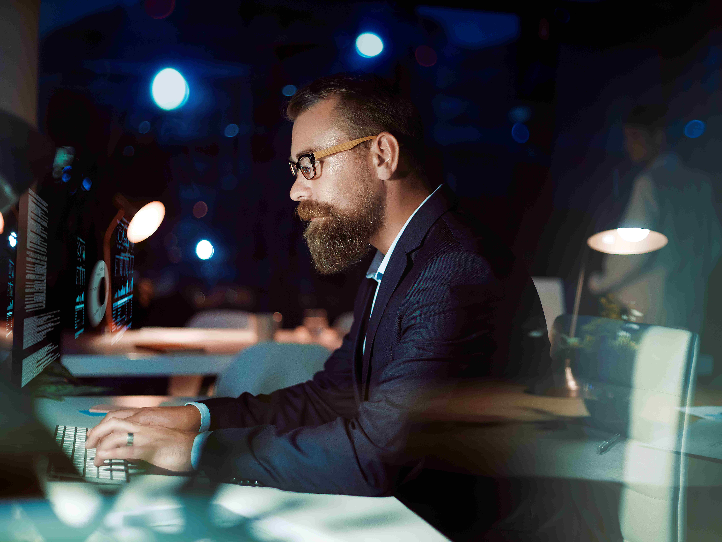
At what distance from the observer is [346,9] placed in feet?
4.01

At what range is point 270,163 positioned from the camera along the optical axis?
121 centimetres

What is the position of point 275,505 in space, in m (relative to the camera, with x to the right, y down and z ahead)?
(-0.11, 0.30, 0.62)

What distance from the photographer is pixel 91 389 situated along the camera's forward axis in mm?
1204

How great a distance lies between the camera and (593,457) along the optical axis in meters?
1.15

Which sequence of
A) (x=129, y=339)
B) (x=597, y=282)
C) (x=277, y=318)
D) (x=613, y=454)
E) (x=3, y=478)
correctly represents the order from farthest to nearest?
(x=277, y=318)
(x=597, y=282)
(x=129, y=339)
(x=613, y=454)
(x=3, y=478)

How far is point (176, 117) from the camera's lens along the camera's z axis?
4.11ft

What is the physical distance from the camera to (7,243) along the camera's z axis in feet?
2.40

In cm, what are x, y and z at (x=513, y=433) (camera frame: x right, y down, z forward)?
(32, 34, 102)

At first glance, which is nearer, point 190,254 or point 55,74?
point 55,74

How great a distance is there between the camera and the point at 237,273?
6.67 ft

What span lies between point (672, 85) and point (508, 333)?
4.02ft

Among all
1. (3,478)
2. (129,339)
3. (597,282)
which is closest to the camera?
(3,478)

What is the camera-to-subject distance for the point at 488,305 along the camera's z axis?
809 mm

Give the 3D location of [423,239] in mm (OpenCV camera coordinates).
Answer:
(114, -56, 895)

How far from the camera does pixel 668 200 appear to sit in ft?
4.75

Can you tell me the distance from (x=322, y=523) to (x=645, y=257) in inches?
59.2

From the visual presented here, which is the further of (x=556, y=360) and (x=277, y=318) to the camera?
(x=277, y=318)

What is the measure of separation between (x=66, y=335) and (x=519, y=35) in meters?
1.34

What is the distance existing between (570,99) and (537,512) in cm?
140

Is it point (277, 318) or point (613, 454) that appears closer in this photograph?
point (613, 454)

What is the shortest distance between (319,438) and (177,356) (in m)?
1.13

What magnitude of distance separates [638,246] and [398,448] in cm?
143
